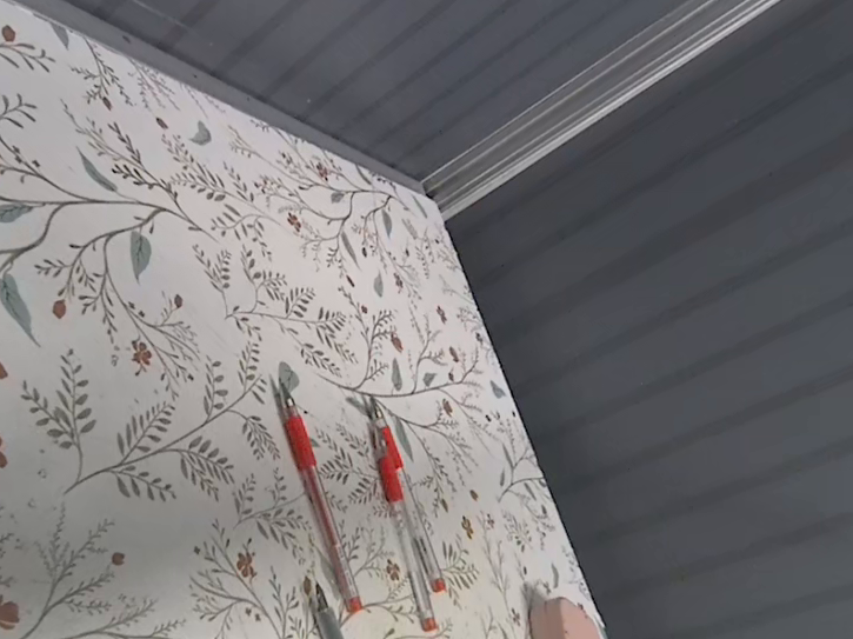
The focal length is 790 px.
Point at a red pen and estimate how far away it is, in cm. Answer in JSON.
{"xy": [295, 423], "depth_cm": 47.4}
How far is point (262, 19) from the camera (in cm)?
57.6
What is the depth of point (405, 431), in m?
0.600
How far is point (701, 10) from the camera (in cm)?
75.3
